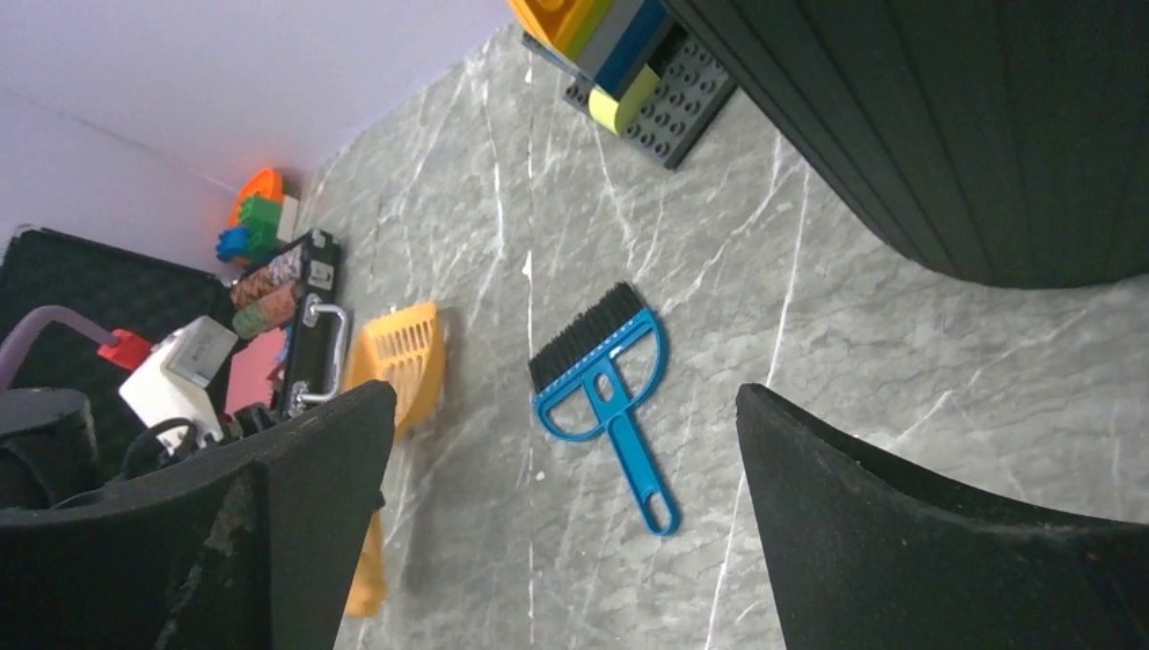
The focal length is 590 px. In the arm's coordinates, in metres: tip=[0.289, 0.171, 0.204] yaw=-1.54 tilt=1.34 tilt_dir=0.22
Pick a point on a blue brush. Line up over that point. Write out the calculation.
Blue brush: pixel (572, 359)
Where the gripper would land: (824, 479)
Offset right in the image ≈ -0.153 m
Offset up in the image ≈ 0.093 m
Image right, in the arm's axes = (cos(yaw), sin(yaw)) = (cos(-1.54), sin(-1.54)) = (0.031, -1.000)
Image up, in the arm's axes = (-sin(yaw), cos(yaw)) = (1.000, 0.031)
Move = offset right × image right + offset up × image up = -0.153 × (0.031, -1.000) + 0.093 × (1.000, 0.031) = (0.088, 0.156) m
Goal = tip + move = (0.289, 0.171) + (0.088, 0.156) = (0.377, 0.327) m
Distance to move = √(0.088² + 0.156²) = 0.179 m
Lined up to begin with (within 0.02 m)? 0.179 ≥ 0.02, so no
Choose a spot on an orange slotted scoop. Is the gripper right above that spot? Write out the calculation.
Orange slotted scoop: pixel (400, 351)
Where the gripper would land: (824, 479)
Offset right in the image ≈ -0.319 m
Offset up in the image ≈ 0.129 m
Image right, in the arm's axes = (cos(yaw), sin(yaw)) = (cos(-1.54), sin(-1.54)) = (0.031, -1.000)
Image up, in the arm's axes = (-sin(yaw), cos(yaw)) = (1.000, 0.031)
Move = offset right × image right + offset up × image up = -0.319 × (0.031, -1.000) + 0.129 × (1.000, 0.031) = (0.119, 0.323) m
Goal = tip + move = (0.289, 0.171) + (0.119, 0.323) = (0.408, 0.494) m
Distance to move = √(0.119² + 0.323²) = 0.344 m
Lined up (within 0.02 m)? 0.344 ≥ 0.02, so no
